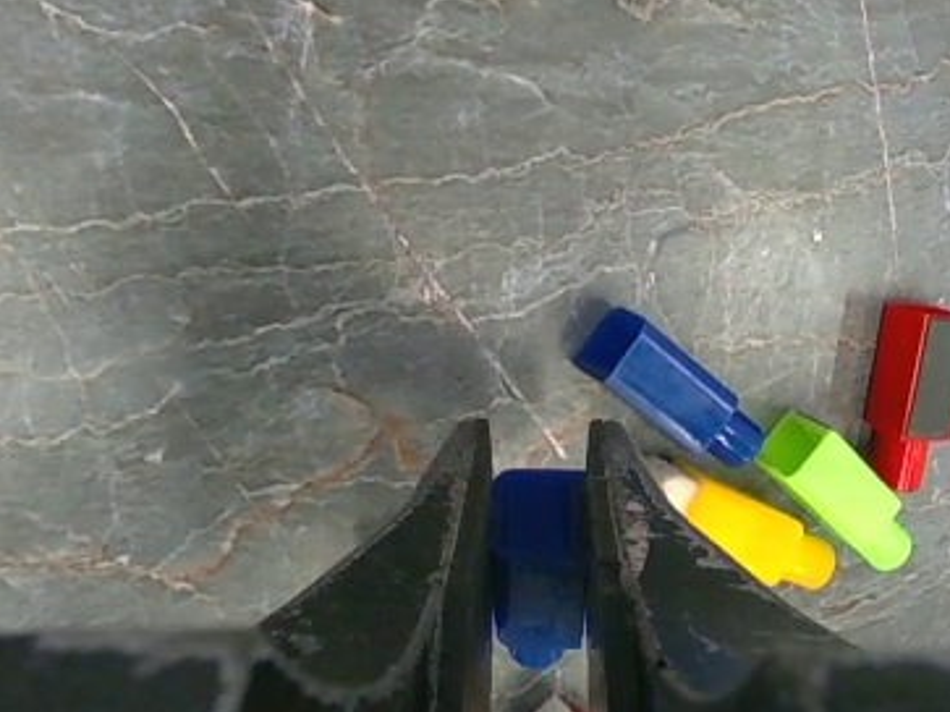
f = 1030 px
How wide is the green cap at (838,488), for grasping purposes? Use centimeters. 1.3 centimeters
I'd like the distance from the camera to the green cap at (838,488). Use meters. 0.175 meters
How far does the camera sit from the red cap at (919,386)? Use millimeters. 178 millimeters
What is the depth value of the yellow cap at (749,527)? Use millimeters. 170 millimeters
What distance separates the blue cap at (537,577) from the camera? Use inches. 5.1 inches
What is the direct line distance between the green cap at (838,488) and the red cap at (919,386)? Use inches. 0.9 inches
